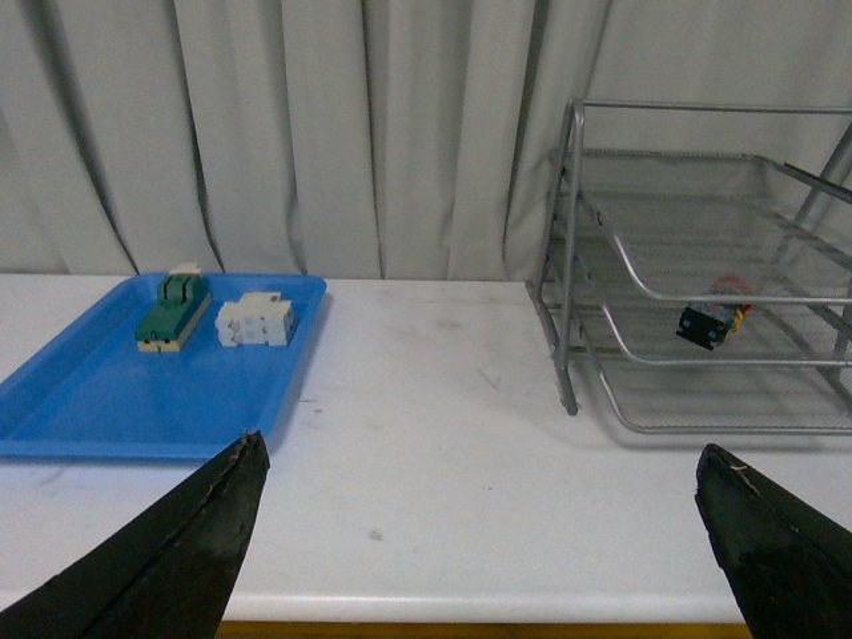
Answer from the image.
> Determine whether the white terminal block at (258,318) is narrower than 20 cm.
Yes
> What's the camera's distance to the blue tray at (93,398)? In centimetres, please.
I'd say 52.0 cm.
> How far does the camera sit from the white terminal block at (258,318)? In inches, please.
About 23.3 in from the camera.
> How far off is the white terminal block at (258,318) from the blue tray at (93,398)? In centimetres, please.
Approximately 17.8 cm.
